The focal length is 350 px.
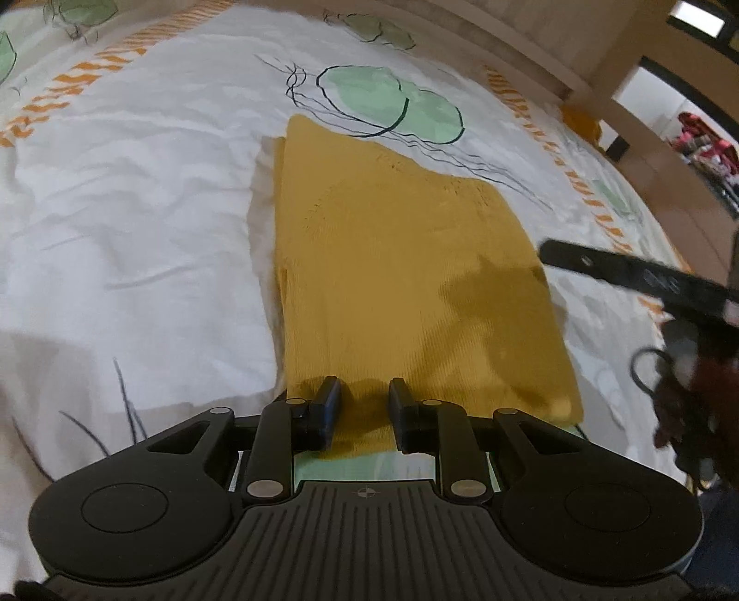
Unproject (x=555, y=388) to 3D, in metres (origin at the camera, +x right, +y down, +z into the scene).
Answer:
(0.115, 0.047, 0.182)

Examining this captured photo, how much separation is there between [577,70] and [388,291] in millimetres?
1473

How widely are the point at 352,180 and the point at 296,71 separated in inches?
12.82

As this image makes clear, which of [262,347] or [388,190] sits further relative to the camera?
[388,190]

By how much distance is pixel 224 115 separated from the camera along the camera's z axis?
0.259m

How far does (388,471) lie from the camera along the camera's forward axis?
13.8 centimetres

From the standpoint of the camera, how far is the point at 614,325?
11.69 inches

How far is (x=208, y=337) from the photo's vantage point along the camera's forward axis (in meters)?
0.142

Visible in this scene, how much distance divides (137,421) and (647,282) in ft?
0.810

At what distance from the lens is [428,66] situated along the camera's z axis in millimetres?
643

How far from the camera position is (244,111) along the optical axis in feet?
0.900

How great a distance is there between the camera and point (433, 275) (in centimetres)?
19.2

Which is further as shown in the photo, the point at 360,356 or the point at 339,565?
the point at 360,356

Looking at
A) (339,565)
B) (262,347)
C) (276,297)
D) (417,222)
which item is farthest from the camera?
(417,222)

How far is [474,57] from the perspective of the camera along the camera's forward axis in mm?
857

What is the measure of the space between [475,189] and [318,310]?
197 mm

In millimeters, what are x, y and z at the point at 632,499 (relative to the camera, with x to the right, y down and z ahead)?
(55, 39, 46)

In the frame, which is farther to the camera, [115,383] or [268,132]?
[268,132]

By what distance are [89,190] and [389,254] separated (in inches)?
7.81

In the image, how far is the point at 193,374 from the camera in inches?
5.09

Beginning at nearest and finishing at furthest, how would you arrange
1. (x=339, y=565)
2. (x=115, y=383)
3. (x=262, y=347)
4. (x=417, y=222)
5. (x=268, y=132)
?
(x=339, y=565) < (x=115, y=383) < (x=262, y=347) < (x=417, y=222) < (x=268, y=132)

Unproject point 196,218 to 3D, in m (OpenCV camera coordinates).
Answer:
(-0.099, -0.054, 0.181)

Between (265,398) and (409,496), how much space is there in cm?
9.2
